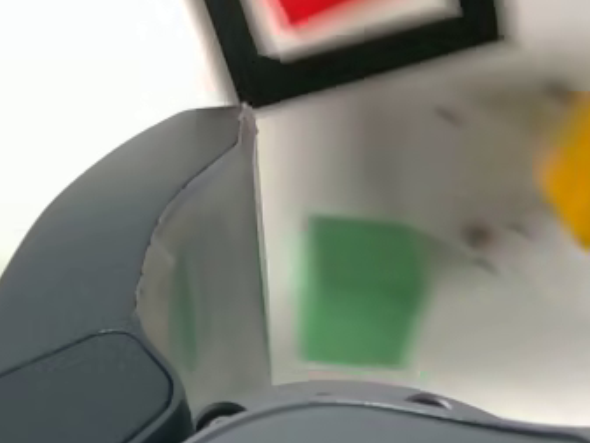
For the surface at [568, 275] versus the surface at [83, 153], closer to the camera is the surface at [83, 153].
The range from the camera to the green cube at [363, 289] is 25 cm.
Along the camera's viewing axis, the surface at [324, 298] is 25 cm out.
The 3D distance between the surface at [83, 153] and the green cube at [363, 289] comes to 12 cm.
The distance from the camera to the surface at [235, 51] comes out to 23 cm.
